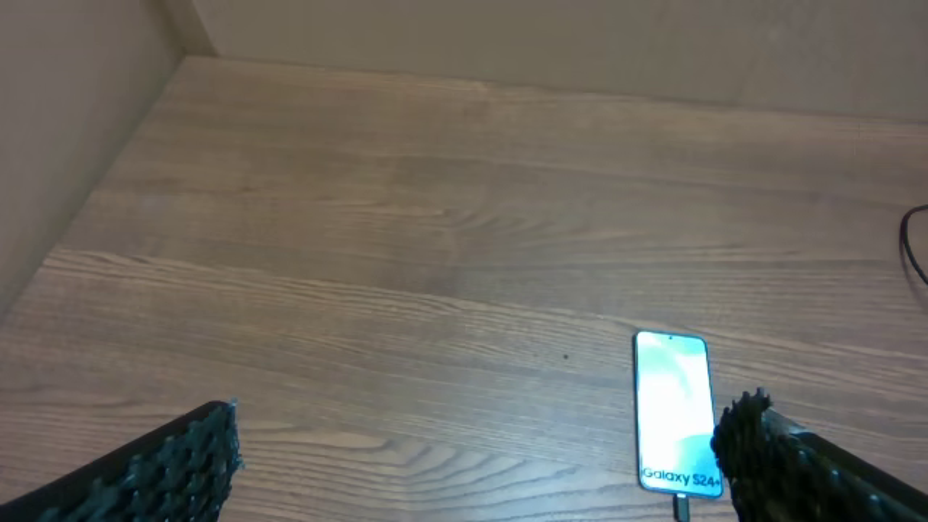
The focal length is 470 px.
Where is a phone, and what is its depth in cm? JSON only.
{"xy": [677, 469], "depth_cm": 44.2}
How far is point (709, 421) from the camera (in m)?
0.465
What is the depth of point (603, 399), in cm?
48.0
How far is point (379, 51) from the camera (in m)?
0.714
